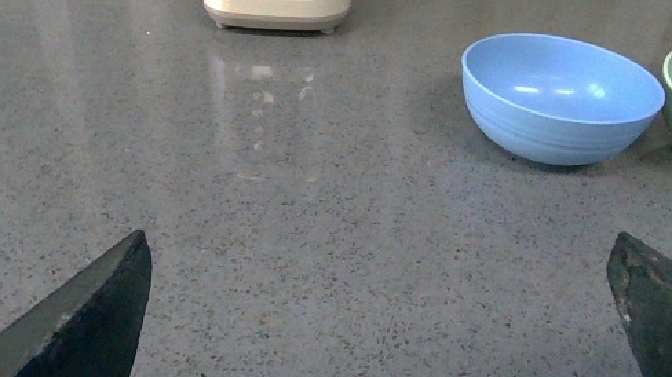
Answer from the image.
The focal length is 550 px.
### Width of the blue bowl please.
Approximately 11.7 cm

